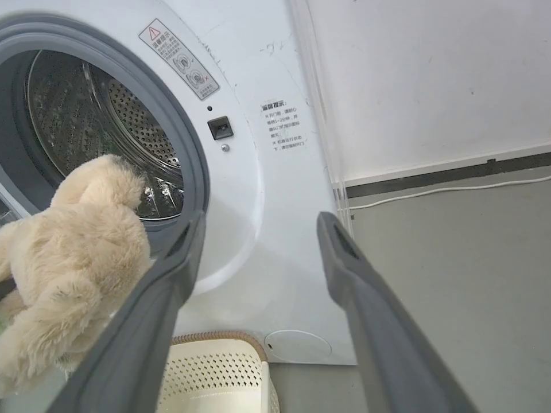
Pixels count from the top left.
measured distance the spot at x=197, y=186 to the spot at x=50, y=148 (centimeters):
32.5
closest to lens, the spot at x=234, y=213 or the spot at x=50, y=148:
spot at x=234, y=213
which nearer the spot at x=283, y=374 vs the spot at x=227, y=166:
spot at x=227, y=166
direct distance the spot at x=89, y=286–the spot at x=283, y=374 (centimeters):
45.2
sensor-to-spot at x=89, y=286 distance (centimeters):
20.7
